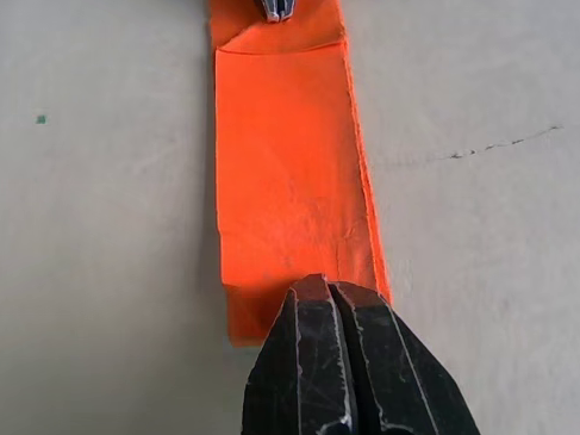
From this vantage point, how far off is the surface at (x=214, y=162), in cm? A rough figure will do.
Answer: 12 centimeters.
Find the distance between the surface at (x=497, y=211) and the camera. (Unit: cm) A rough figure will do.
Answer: Looks like 11 centimeters.
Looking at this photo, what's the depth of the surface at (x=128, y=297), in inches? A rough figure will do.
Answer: That's 4 inches.
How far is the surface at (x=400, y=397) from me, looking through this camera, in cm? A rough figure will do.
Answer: I'd estimate 6 centimeters.
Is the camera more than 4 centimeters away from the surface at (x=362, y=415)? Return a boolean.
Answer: true
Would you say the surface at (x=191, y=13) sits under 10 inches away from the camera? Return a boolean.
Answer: true
